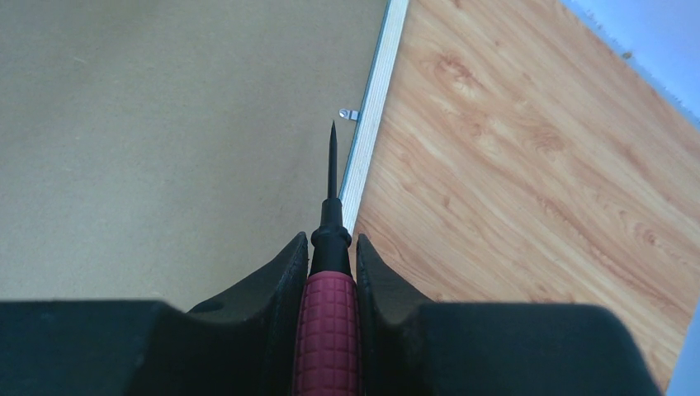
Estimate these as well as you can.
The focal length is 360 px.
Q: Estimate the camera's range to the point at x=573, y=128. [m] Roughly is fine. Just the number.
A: 0.36
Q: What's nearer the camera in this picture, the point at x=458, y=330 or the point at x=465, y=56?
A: point at x=458, y=330
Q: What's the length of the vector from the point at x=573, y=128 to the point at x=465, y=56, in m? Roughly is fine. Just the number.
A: 0.14
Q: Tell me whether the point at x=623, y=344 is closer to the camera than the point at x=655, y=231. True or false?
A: true
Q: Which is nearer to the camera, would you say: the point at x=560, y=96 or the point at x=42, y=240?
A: point at x=42, y=240
